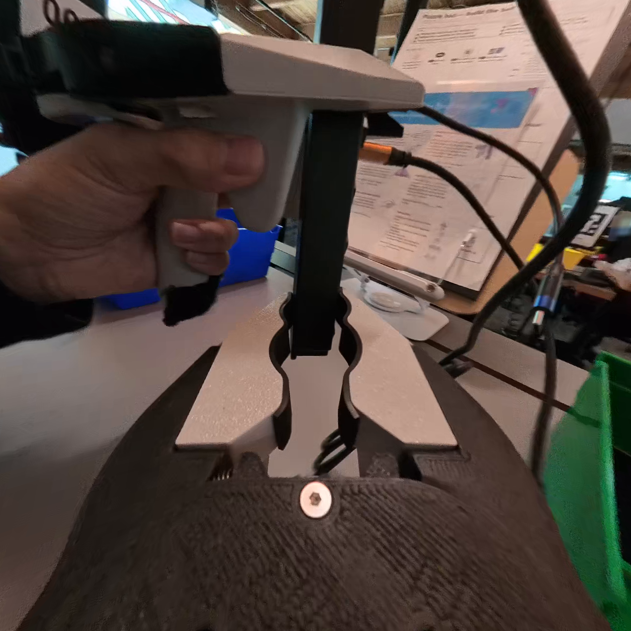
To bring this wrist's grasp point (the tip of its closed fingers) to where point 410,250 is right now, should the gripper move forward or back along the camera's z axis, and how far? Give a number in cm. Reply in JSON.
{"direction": "forward", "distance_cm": 22.4}

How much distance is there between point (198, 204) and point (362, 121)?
85mm

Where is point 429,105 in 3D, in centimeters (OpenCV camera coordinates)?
(17.4, -32.3, 40.6)

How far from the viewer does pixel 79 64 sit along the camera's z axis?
0.267 feet

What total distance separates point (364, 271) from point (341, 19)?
0.329 m

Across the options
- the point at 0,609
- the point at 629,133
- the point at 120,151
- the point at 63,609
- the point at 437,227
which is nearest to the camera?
the point at 63,609

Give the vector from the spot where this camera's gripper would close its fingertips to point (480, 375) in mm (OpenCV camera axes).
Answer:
(236, 100, 226)

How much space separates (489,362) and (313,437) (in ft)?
1.082

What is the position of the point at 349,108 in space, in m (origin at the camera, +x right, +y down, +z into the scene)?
(0.011, -0.069, 0.089)

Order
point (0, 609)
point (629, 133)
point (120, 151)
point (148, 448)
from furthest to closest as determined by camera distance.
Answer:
point (629, 133), point (0, 609), point (120, 151), point (148, 448)

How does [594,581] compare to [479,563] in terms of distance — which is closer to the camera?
[479,563]

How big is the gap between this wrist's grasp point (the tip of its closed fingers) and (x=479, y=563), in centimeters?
12.6

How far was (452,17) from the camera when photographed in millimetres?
434

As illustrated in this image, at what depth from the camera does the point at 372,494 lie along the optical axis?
0.051m

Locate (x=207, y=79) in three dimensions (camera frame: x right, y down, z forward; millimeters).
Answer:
(-33, -73, 82)

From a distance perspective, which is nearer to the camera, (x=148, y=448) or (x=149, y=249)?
(x=148, y=448)

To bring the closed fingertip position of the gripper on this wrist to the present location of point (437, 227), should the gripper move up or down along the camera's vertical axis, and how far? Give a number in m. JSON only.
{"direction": "up", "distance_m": 0.109}

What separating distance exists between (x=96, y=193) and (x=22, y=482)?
19.3 centimetres

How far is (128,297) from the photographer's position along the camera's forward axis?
0.341 metres

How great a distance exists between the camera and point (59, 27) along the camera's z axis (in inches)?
3.09

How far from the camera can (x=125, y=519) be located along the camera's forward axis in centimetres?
5.0

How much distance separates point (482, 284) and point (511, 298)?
3.200 metres

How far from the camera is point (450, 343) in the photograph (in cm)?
44.3

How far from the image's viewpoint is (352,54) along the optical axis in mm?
85

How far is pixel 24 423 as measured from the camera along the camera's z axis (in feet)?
0.653

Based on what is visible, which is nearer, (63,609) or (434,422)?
(63,609)

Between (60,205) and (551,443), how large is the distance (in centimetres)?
43.9
